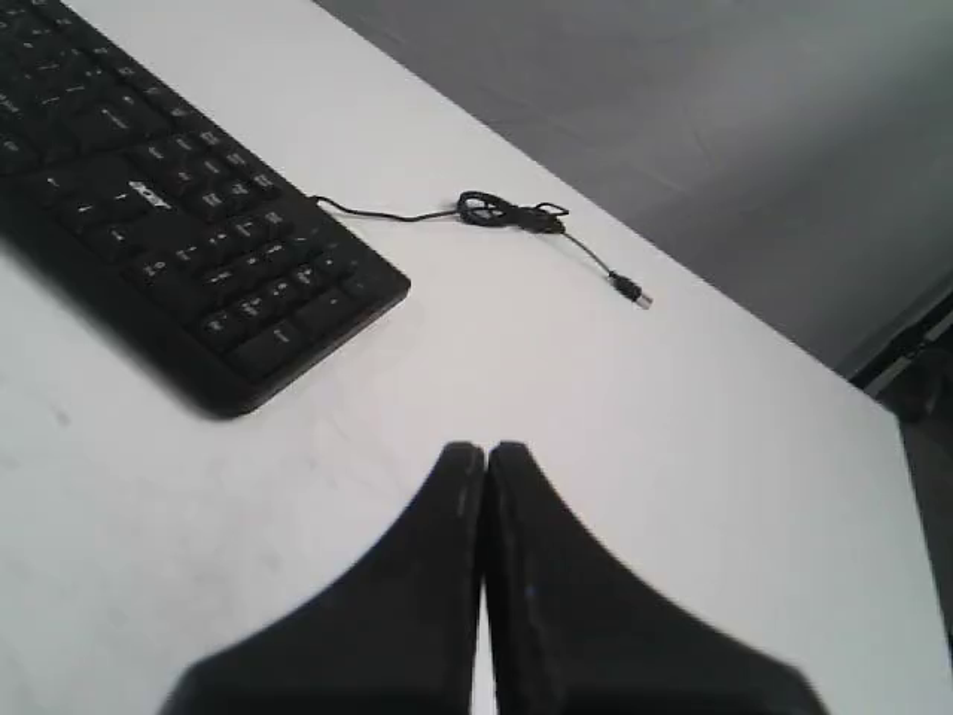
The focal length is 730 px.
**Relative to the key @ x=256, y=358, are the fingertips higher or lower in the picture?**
Lower

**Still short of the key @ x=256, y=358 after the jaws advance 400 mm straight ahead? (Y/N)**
N

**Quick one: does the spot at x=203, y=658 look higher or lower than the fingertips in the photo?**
Lower

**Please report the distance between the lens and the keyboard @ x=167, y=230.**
341 mm

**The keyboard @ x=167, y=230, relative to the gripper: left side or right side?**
Left

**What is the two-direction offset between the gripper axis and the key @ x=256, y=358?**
Left 93 mm and down 49 mm

